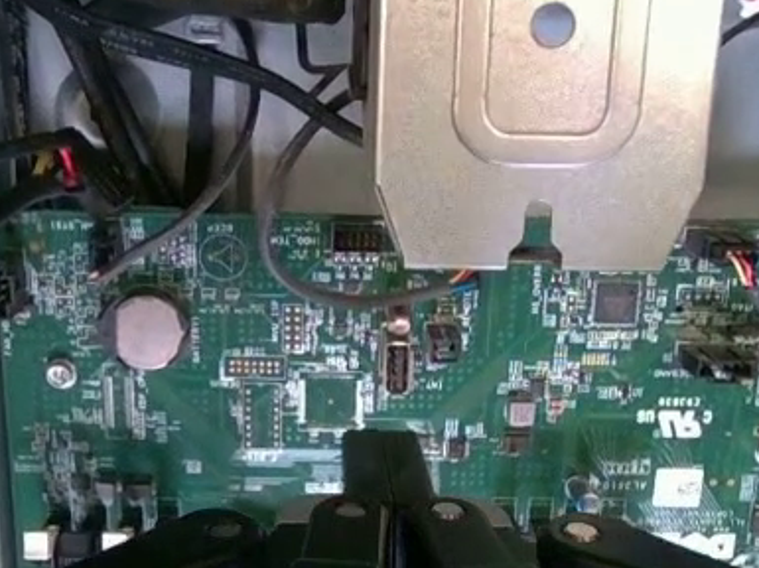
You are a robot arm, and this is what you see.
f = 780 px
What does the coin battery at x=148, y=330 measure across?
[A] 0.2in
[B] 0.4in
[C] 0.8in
C
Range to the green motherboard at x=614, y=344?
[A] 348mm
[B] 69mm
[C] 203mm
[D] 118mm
C
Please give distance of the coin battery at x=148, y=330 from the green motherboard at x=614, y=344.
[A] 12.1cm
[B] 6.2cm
A
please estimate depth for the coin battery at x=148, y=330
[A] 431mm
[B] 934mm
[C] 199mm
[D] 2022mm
C
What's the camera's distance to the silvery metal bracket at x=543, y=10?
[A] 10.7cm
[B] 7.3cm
A
